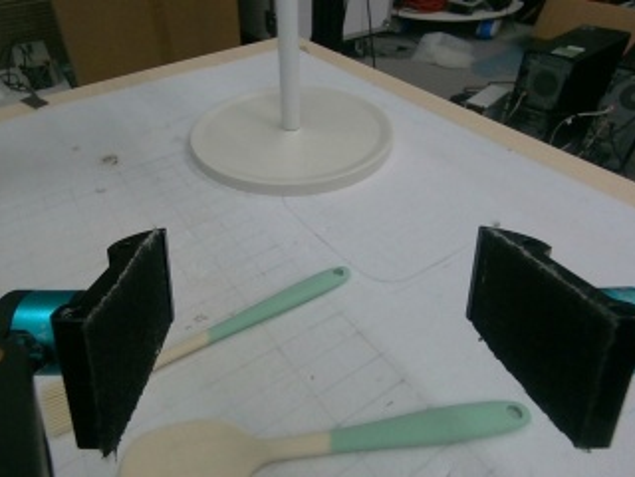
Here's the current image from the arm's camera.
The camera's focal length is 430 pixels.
relative depth the point at 30,40 wrt the point at 2,227: 173.9 cm
estimated 3D distance, the point at 189,30 to the point at 2,227: 174.1 cm
d_depth(the point at 223,315, the point at 249,394): 4.0 cm
the point at 536,114 or the point at 381,179 in front: The point at 381,179
the point at 189,30 camera range: 181.1 cm
the point at 30,40 distance from the point at 223,315: 253.2 cm
